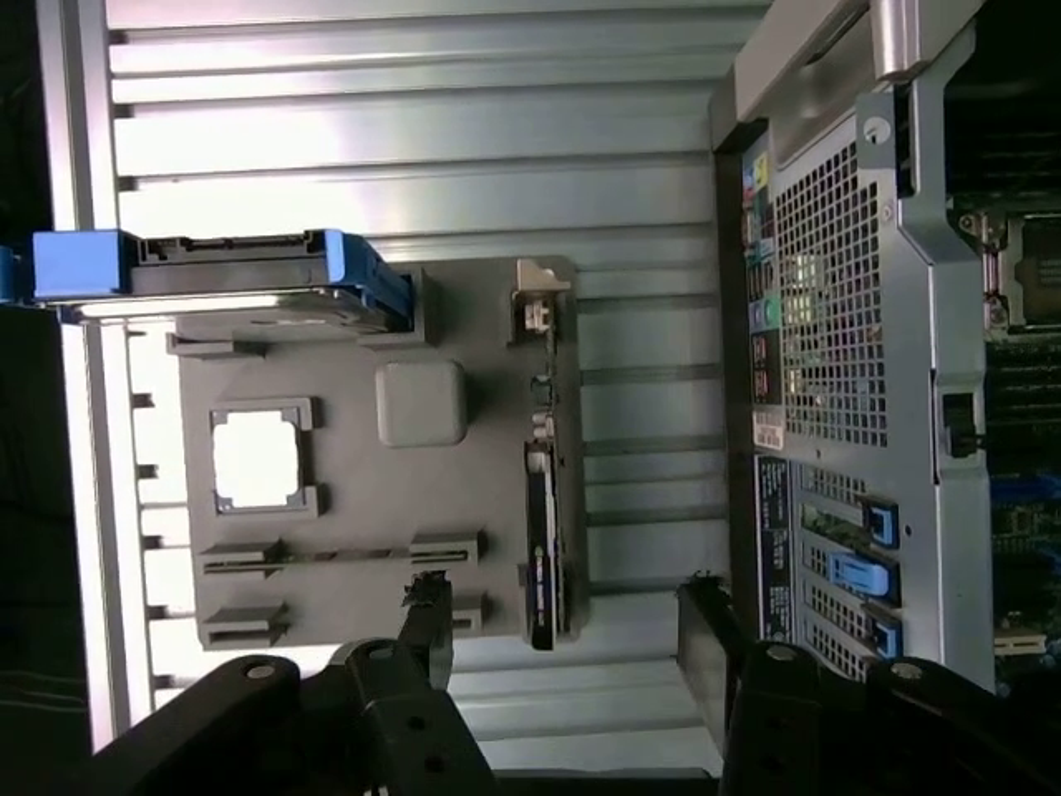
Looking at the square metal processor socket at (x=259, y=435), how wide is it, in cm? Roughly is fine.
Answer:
Approx. 5cm
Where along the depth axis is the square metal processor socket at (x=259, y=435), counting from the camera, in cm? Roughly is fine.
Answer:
Approx. 34cm
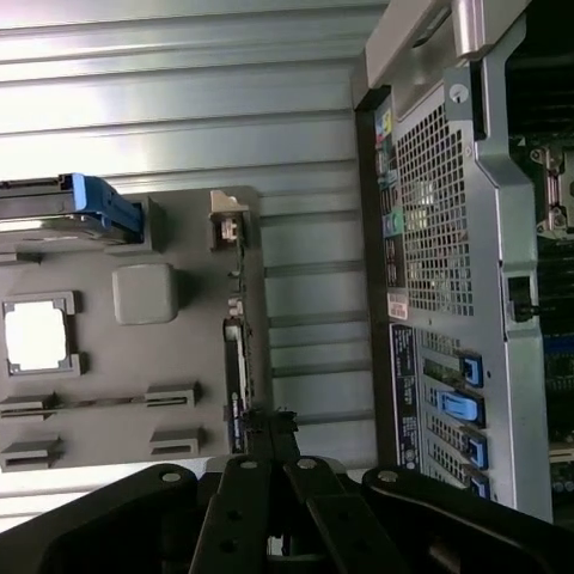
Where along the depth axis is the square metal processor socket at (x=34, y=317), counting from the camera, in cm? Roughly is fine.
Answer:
Approx. 35cm
